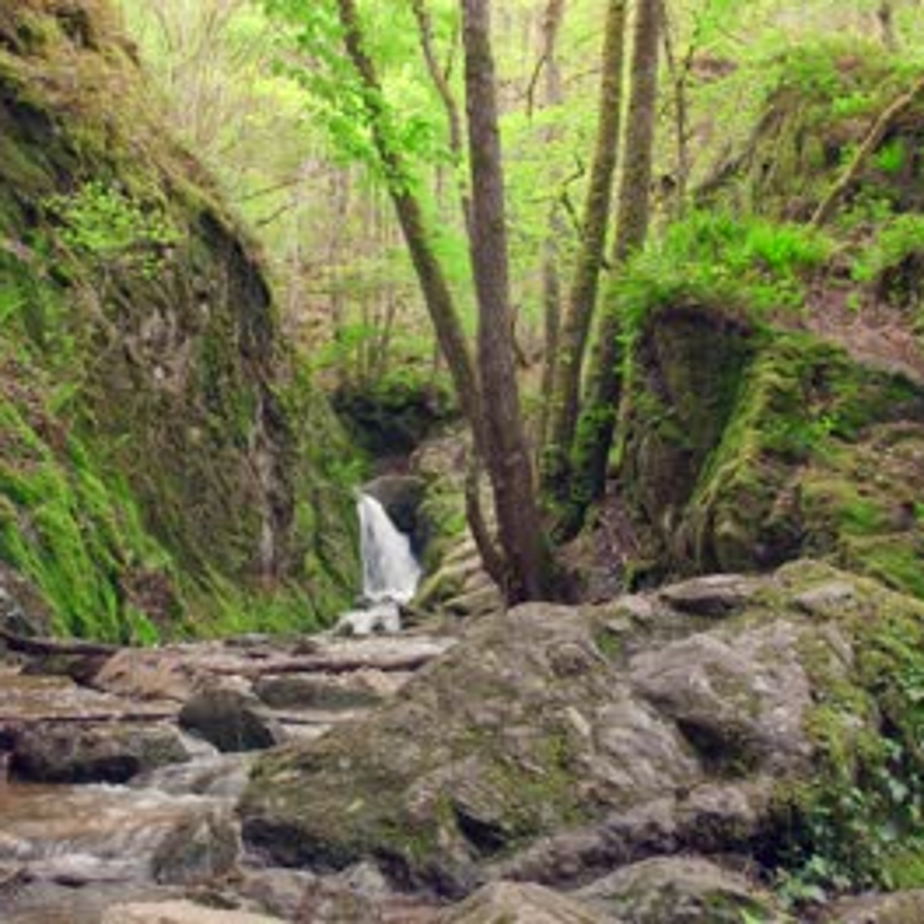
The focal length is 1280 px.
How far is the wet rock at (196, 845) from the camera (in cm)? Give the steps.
Opposite edges: (154, 850), (241, 850)
Physical size ≈ 29.8 cm
Size in pixels = 241 − 154 = 87 px
Distance from the camera = focal length × physical size ÷ size in pixels = 1280 × 29.8 ÷ 87 = 438.4 cm
